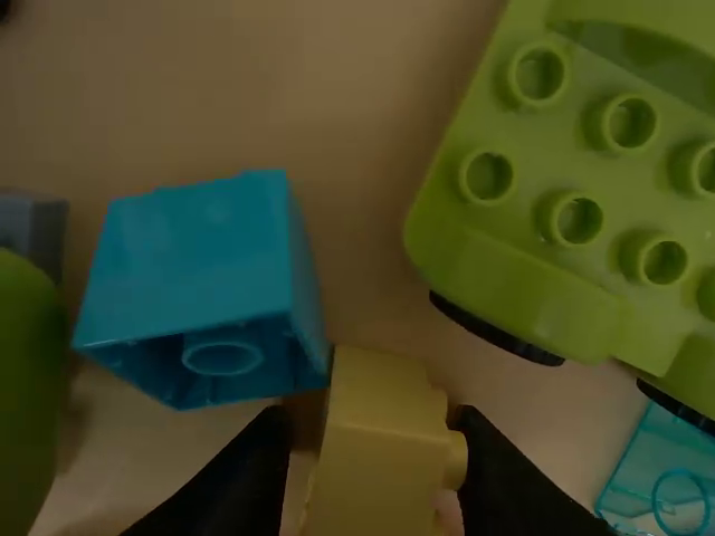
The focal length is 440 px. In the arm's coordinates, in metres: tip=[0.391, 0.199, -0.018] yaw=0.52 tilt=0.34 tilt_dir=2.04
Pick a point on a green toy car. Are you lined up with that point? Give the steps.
Green toy car: pixel (559, 213)
Spot straight below the gripper: (369, 430)
Error right in the picture ≈ 0.030 m
Error up in the picture ≈ 0.046 m
Picture right, in the arm's axes = (cos(yaw), sin(yaw)) = (cos(0.52), sin(0.52)) = (0.868, 0.497)
Picture up, in the arm's axes = (-sin(yaw), cos(yaw)) = (-0.497, 0.868)
Move = error right * picture right + error up * picture up = 0.030 * (0.868, 0.497) + 0.046 * (-0.497, 0.868) = (0.003, 0.055) m
Goal = tip + move = (0.391, 0.199) + (0.003, 0.055) = (0.394, 0.254) m
Distance to move = sqrt(0.003^2 + 0.055^2) = 0.055 m
Lined up (within 0.02 m)? 0.055 >= 0.02, so no
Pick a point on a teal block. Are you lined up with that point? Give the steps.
Teal block: pixel (208, 280)
Spot straight below the gripper: (369, 430)
Error right in the picture ≈ -0.024 m
Error up in the picture ≈ 0.037 m
Picture right, in the arm's axes = (cos(yaw), sin(yaw)) = (cos(0.52), sin(0.52)) = (0.868, 0.497)
Picture up, in the arm's axes = (-sin(yaw), cos(yaw)) = (-0.497, 0.868)
Move = error right * picture right + error up * picture up = -0.024 * (0.868, 0.497) + 0.037 * (-0.497, 0.868) = (-0.039, 0.020) m
Goal = tip + move = (0.391, 0.199) + (-0.039, 0.020) = (0.352, 0.219) m
Distance to move = sqrt((-0.039)^2 + 0.020^2) = 0.044 m
Lined up (within 0.02 m)? 0.044 >= 0.02, so no
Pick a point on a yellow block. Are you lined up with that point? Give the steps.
Yellow block: pixel (380, 458)
Spot straight below the gripper: (369, 430)
Error right in the picture ≈ 0.001 m
Error up in the picture ≈ 0.006 m (as if seen from straight overhead; perspective puts the point's pixel below the landing spot)
Picture right, in the arm's axes = (cos(yaw), sin(yaw)) = (cos(0.52), sin(0.52)) = (0.868, 0.497)
Picture up, in the arm's axes = (-sin(yaw), cos(yaw)) = (-0.497, 0.868)
Move = error right * picture right + error up * picture up = 0.001 * (0.868, 0.497) + 0.006 * (-0.497, 0.868) = (-0.002, 0.006) m
Goal = tip + move = (0.391, 0.199) + (-0.002, 0.006) = (0.389, 0.205) m
Distance to move = sqrt((-0.002)^2 + 0.006^2) = 0.006 m
Lined up (within 0.02 m)? 0.006 < 0.02, so yes
